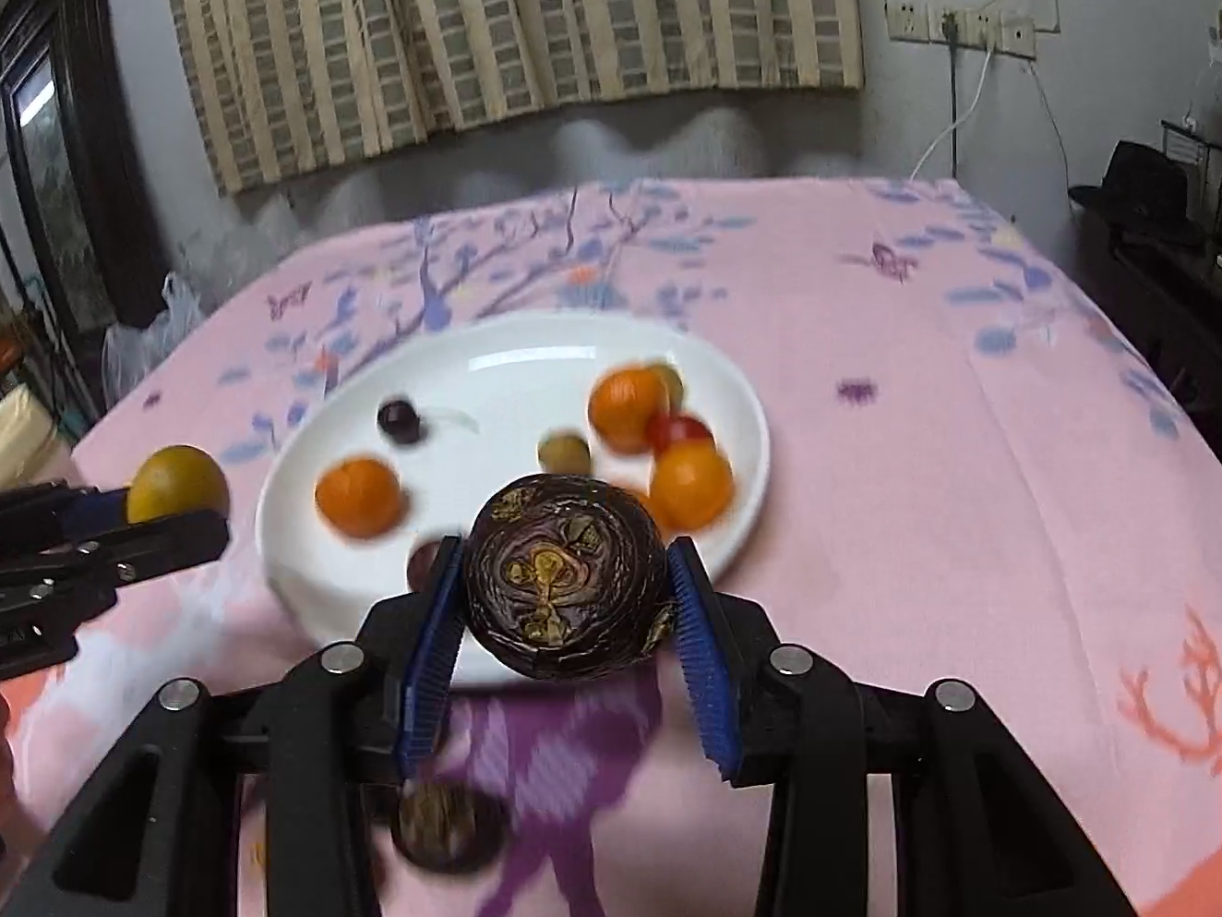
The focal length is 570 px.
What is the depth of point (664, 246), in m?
0.506
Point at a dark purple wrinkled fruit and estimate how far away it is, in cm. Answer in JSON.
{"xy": [566, 579], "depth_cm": 10.3}
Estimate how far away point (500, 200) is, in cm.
113.1
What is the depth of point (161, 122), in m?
1.127
